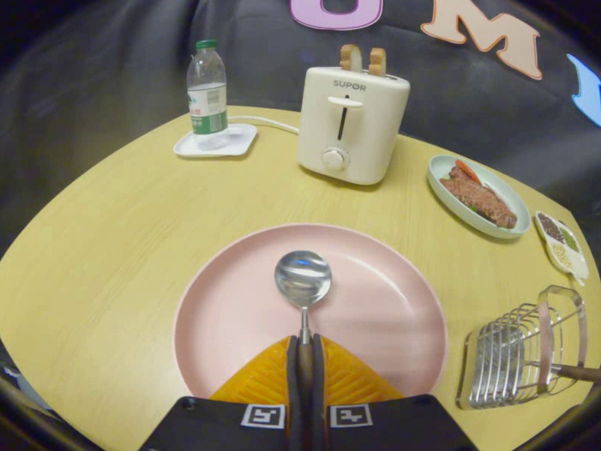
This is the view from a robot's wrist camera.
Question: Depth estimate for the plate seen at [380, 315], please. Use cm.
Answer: 18.9 centimeters

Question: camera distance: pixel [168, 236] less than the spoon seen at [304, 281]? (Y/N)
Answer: N

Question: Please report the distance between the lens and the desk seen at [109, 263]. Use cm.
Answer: 21.7 centimeters

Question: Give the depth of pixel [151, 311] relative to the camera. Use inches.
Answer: 7.2 inches

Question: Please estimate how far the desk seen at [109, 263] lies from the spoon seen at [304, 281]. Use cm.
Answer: 22.6 centimeters

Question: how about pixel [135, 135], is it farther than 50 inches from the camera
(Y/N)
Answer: N

